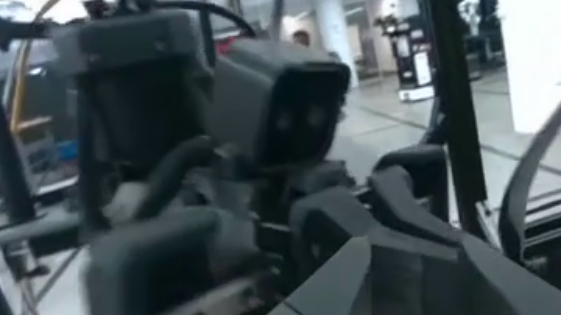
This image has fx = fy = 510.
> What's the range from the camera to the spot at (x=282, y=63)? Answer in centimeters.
19.5
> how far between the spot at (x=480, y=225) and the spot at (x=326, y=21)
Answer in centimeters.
471.3
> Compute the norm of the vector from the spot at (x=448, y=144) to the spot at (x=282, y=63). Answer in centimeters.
49.8
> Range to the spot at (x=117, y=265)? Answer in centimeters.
14.0
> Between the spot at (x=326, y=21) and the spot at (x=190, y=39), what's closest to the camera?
spot at (x=190, y=39)
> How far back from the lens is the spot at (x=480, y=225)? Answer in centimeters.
65.8
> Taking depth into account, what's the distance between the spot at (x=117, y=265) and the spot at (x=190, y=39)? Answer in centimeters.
13.5
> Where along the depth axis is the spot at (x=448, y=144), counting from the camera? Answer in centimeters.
64.1
